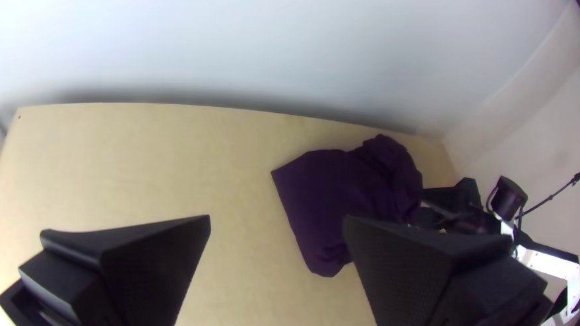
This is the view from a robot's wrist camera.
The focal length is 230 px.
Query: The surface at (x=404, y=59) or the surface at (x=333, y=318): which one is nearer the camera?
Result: the surface at (x=333, y=318)
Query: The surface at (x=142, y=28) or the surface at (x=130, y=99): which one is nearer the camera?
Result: the surface at (x=142, y=28)
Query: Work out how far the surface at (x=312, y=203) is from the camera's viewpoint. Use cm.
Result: approximately 33 centimetres
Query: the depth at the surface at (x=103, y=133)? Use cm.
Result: approximately 26 centimetres
